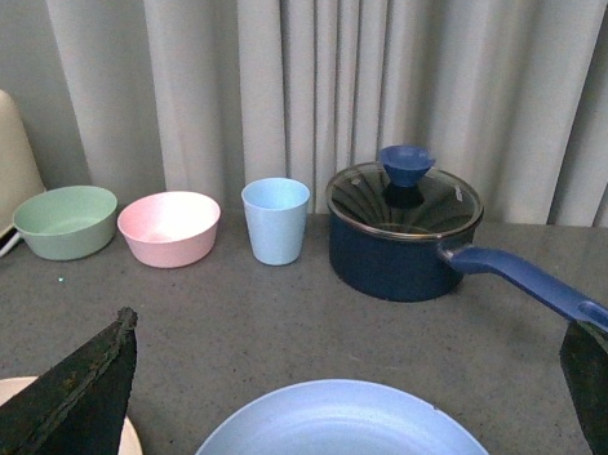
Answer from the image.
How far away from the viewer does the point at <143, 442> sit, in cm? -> 39.4 cm
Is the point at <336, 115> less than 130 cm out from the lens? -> Yes
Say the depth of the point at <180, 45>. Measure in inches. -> 22.7 in
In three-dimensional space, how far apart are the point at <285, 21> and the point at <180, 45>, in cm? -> 12.3 cm
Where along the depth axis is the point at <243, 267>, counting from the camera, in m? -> 0.591 m
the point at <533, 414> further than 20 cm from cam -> Yes
